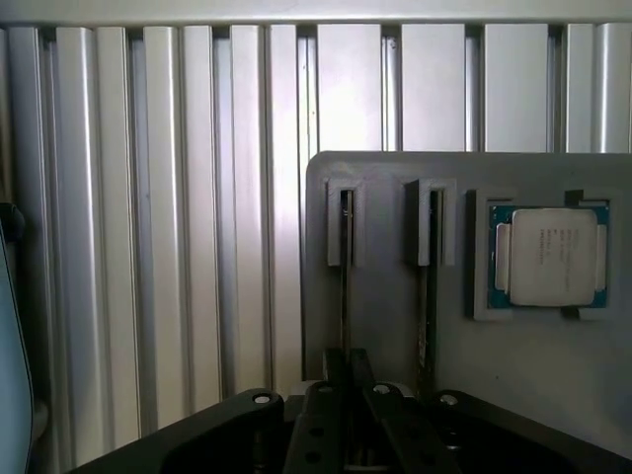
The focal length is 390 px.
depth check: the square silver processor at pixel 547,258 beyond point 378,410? Yes.
